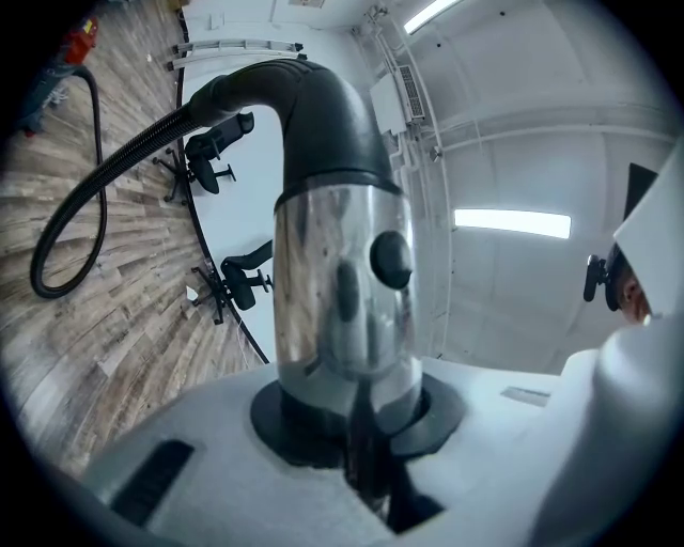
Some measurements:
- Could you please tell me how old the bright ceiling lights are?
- I'm sorry, but I can't tell the age of the ceiling lights from this photo.
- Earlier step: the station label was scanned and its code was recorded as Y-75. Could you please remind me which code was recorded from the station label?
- The code recorded from the station label was Y-75.
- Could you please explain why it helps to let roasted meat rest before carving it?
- Resting the meat helps it hold on to more of its juices when it is carved.
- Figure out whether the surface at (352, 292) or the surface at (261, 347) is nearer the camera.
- Closer: the surface at (352, 292)
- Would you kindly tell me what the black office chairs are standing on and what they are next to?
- On the wood-look floor, next to the white wall
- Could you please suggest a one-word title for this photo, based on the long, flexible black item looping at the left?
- Hose
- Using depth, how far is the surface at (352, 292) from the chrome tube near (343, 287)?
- approx 0.4 cm
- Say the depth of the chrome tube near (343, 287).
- The depth is 6.1 cm.
